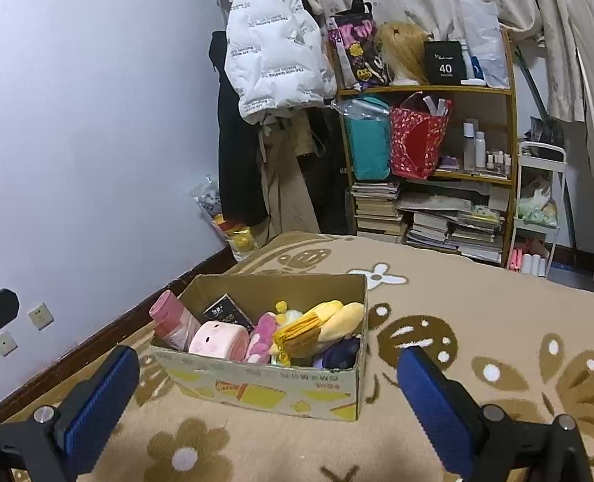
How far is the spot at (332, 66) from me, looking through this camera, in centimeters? Approx. 103.1 cm
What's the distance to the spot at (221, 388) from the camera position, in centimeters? Approx. 32.6 cm
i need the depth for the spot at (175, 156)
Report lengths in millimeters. Approx. 1240 mm
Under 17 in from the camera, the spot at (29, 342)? No
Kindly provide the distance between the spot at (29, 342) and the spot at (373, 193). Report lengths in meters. Approx. 1.519 m
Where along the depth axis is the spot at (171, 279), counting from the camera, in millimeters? Approx. 1332 mm
